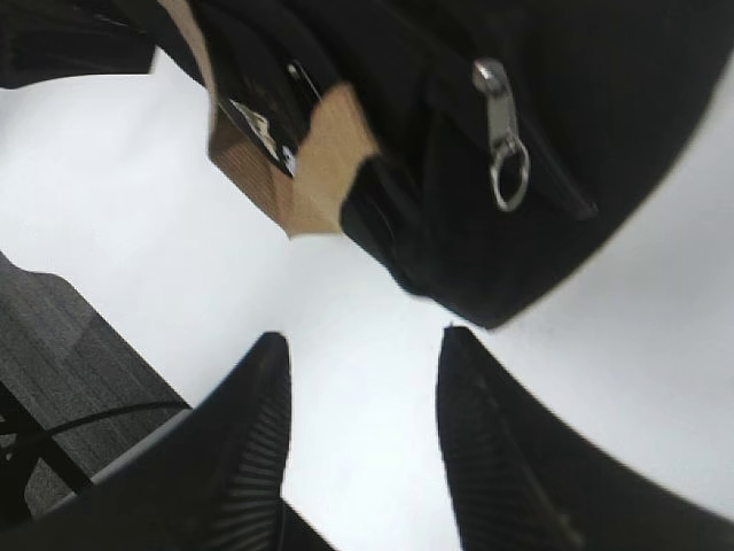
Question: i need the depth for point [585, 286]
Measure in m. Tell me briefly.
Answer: Point [585, 286] has a depth from the camera of 0.308 meters.

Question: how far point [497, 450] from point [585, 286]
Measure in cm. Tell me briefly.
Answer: A string stretched from point [497, 450] to point [585, 286] would measure 24.7 centimeters.

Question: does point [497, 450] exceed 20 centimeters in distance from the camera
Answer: No

